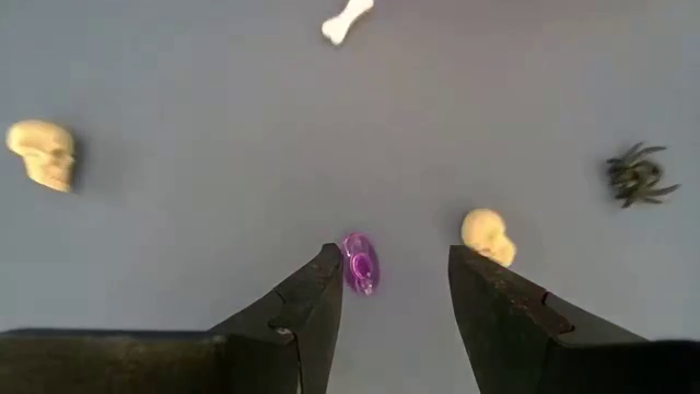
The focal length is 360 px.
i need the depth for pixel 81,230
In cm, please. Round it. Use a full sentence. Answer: Pixel 81,230 is at a depth of 13 centimeters.
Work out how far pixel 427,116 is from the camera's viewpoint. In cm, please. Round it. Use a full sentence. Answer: The estimated depth of pixel 427,116 from the camera is 15 centimeters.
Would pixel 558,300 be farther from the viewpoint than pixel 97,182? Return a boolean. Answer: false
